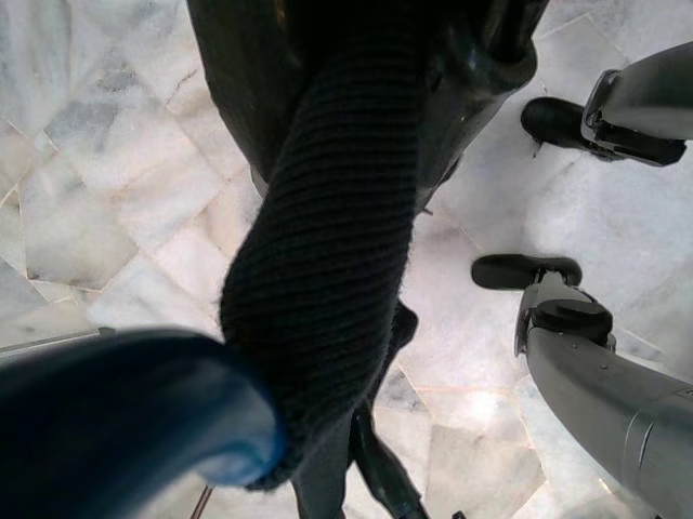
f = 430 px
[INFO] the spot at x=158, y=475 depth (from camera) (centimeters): 6.2
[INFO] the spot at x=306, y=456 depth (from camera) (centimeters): 8.1
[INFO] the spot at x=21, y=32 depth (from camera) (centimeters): 84.9
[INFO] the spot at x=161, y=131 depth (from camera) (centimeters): 84.6
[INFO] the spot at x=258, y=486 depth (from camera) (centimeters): 8.2
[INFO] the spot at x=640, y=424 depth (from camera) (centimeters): 25.6
